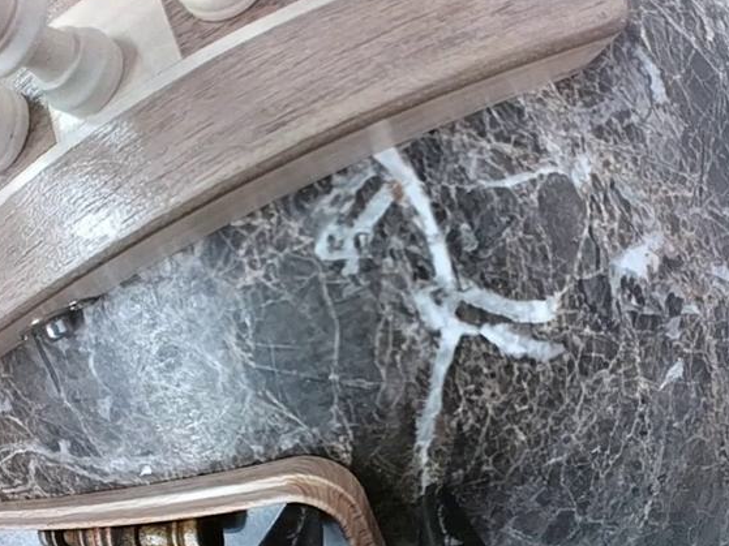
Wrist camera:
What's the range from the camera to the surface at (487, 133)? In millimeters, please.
Maybe 91mm.

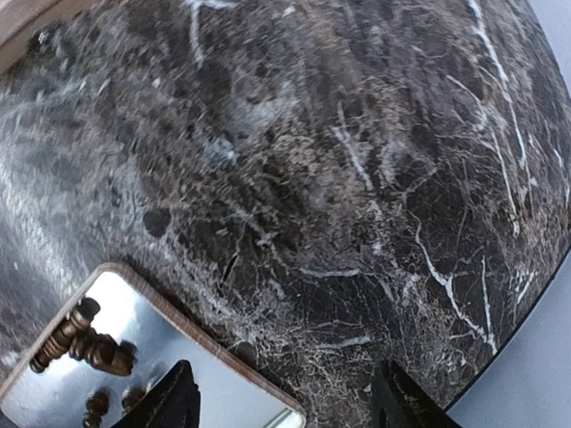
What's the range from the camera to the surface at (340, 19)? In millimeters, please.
Maybe 197mm.

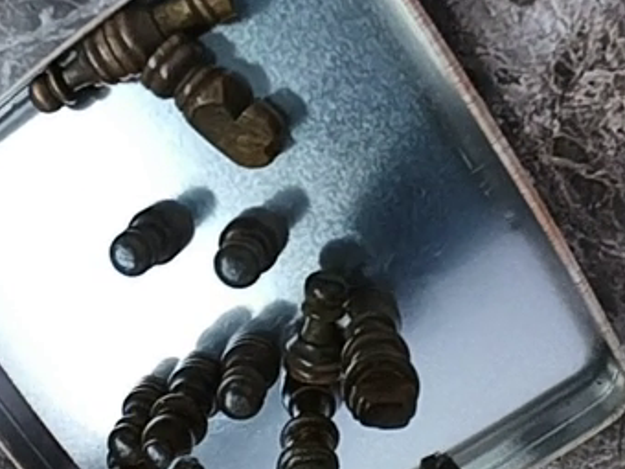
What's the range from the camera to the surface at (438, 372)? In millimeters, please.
Maybe 173mm.

